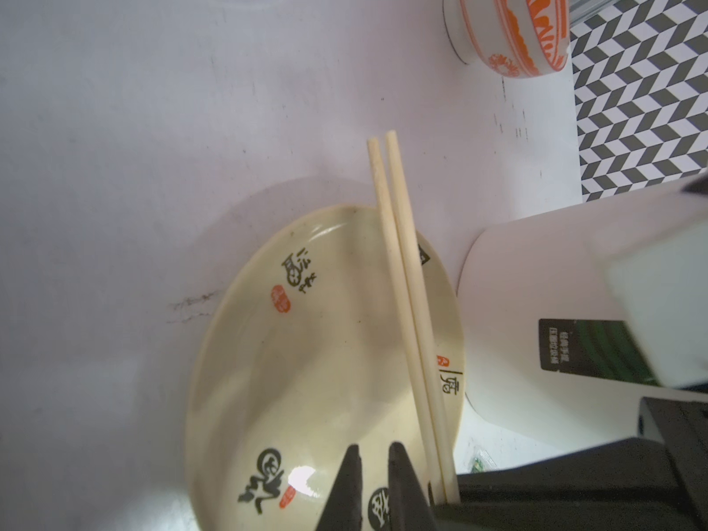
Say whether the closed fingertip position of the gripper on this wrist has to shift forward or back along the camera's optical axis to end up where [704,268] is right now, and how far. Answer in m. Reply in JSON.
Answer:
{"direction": "back", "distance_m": 0.043}

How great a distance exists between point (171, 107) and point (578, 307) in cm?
19.8

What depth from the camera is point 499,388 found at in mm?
192

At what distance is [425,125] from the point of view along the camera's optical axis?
0.206m

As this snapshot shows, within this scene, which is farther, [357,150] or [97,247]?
[357,150]

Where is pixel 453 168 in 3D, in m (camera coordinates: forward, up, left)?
(0.226, 0.067, -0.076)

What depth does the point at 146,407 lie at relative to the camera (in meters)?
0.089

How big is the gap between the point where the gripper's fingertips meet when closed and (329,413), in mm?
39

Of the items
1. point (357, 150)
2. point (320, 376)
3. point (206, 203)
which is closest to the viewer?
point (206, 203)

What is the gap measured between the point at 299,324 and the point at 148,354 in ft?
0.166

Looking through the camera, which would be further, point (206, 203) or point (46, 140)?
point (206, 203)

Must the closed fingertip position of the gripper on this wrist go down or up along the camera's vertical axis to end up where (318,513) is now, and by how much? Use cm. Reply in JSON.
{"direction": "down", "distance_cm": 4.0}

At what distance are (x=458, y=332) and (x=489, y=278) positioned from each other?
4.3 centimetres

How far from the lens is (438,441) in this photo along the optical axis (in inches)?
3.95

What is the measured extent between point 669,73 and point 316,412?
0.652m

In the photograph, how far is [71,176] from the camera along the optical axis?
8.5cm

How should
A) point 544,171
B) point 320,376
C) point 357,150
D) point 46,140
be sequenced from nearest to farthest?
point 46,140 → point 320,376 → point 357,150 → point 544,171

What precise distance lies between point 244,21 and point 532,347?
0.204 metres

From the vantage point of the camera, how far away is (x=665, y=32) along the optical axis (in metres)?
0.435

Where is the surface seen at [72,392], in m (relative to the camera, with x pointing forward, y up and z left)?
(0.079, -0.032, 0.075)

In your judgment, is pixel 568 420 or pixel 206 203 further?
pixel 568 420

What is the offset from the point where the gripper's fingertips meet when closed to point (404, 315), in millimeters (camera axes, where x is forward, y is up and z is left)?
(11, 40, -15)

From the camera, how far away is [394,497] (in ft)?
0.199

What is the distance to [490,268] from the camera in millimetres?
203

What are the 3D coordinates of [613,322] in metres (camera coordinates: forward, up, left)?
(0.139, -0.026, -0.126)

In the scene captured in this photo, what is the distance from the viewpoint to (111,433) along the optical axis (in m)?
0.083

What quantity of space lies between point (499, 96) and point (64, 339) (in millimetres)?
348
